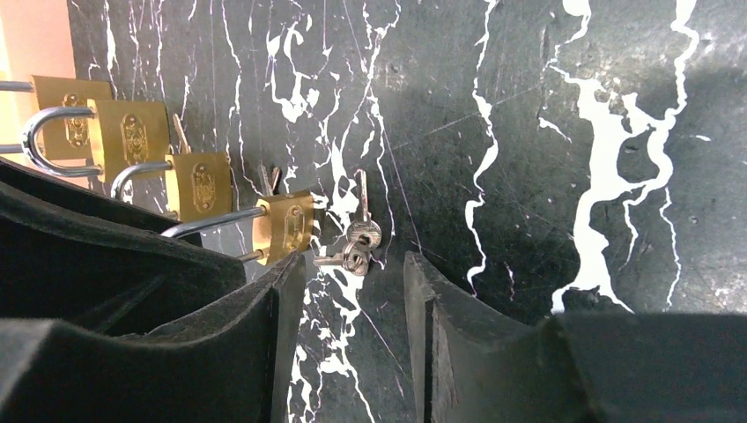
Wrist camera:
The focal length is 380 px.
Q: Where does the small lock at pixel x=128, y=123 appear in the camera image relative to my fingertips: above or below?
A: The small lock at pixel x=128, y=123 appears above the fingertips in the camera image.
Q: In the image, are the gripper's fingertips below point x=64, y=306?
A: No.
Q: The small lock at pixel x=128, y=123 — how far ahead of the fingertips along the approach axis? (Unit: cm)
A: Approximately 11 cm.
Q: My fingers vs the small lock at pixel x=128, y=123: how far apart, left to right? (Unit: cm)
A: Just about 14 cm to the left.
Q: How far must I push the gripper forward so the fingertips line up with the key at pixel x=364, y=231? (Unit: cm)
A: 2 cm.
